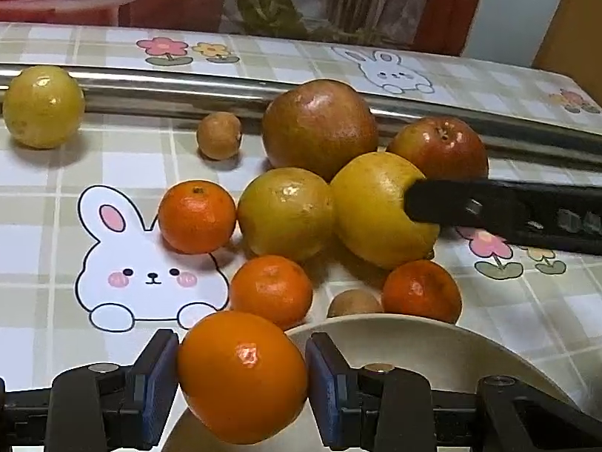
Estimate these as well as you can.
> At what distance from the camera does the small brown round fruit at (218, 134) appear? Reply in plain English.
Looks like 11.7 inches.
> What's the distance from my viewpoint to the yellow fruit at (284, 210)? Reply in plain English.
I'd say 9.4 inches.
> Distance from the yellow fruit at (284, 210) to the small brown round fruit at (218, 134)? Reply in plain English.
Close to 3.1 inches.
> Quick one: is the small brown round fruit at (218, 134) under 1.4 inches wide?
Yes
